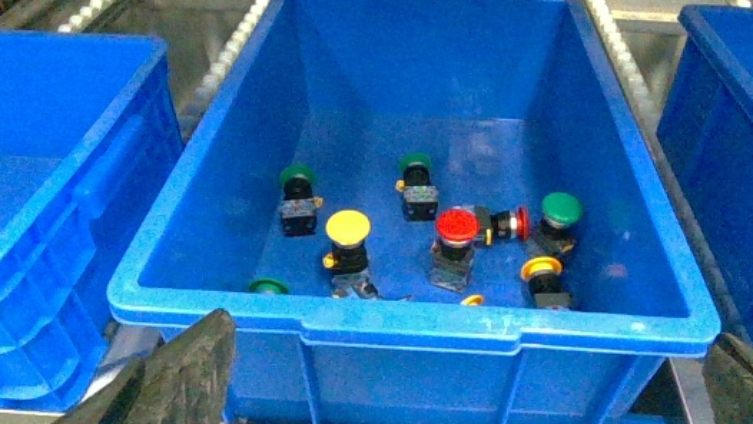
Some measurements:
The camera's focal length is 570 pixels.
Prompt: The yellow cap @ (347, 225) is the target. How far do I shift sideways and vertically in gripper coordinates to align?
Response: left 2.7 in, then down 8.0 in

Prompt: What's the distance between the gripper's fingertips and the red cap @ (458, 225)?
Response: approx. 16.5 in

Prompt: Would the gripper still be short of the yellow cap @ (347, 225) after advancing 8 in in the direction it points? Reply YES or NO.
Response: YES

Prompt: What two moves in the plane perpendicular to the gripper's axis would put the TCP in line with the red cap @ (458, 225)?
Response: right 1.3 in, then down 7.9 in

